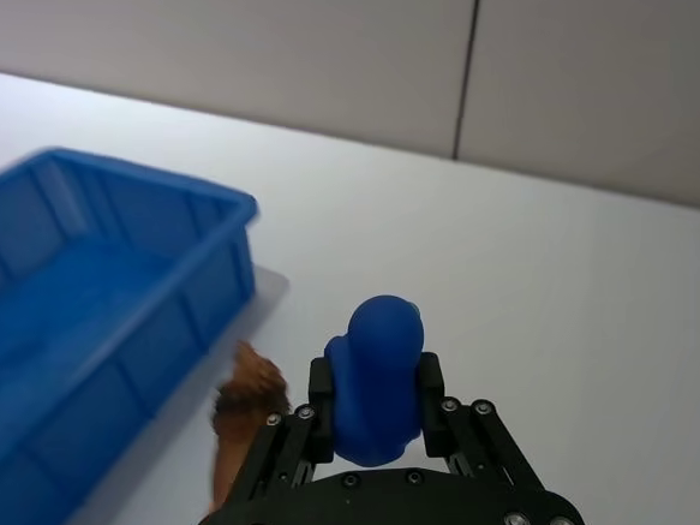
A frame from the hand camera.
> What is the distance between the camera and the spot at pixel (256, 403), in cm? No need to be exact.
19 centimetres.
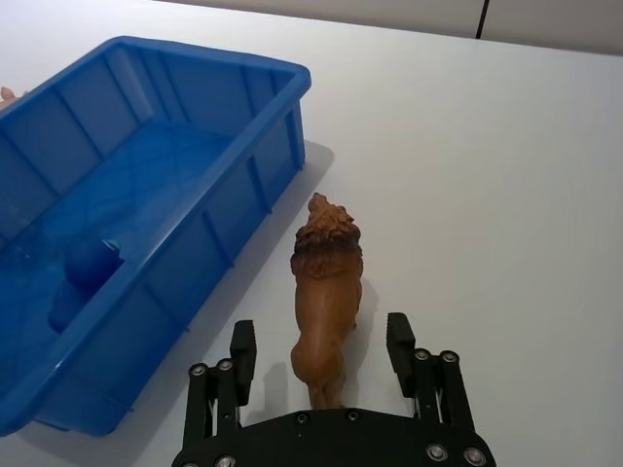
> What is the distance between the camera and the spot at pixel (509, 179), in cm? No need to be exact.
27 centimetres.
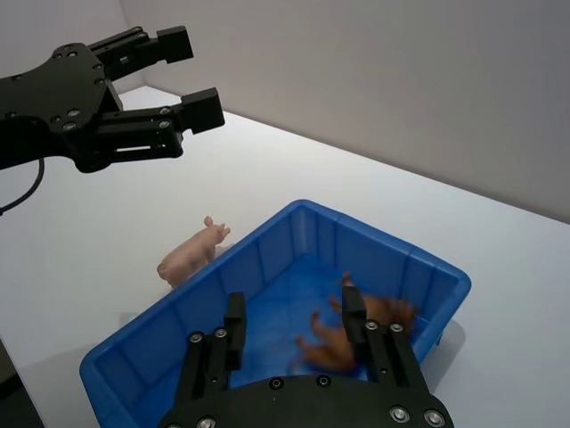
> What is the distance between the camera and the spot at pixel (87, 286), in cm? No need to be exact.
39 centimetres.
